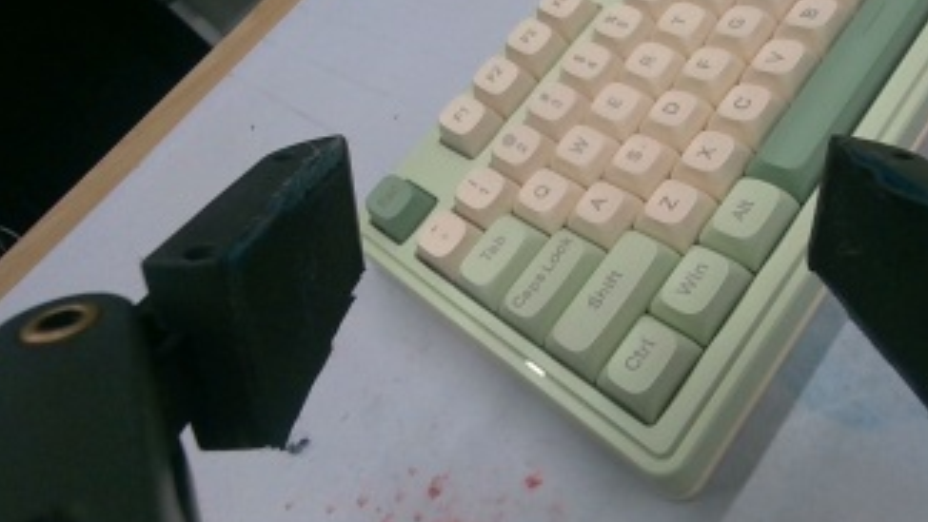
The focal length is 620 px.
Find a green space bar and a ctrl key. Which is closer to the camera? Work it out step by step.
Green space bar: at (823, 112), depth ≈ 16.8 cm
Ctrl key: at (643, 375), depth ≈ 14.8 cm
Depths: 14.8 < 16.8
Closer to the camera: ctrl key
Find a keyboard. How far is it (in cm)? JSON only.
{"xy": [769, 12], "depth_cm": 19.7}
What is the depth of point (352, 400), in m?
0.21
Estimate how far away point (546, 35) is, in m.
0.22
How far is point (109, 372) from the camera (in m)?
0.06
